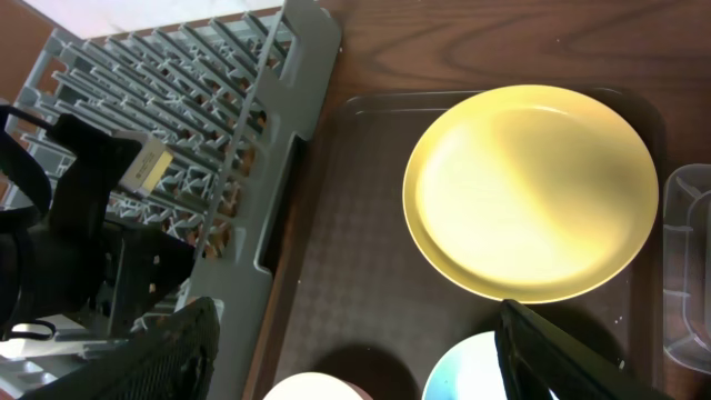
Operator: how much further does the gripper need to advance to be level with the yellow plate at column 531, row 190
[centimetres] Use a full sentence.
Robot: Ignoring sideways offset, the yellow plate at column 531, row 190 is ahead of the fingertips along the gripper's axis by 20.4 cm.
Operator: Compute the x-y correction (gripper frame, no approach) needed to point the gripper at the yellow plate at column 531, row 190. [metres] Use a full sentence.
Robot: To line the gripper up with the yellow plate at column 531, row 190 in its own frame, it should move 0.148 m to the right and 0.047 m down.
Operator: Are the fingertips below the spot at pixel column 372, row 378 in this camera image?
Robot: No.
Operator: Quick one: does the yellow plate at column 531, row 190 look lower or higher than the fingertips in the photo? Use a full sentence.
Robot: In the photo, the yellow plate at column 531, row 190 appears higher than the fingertips.
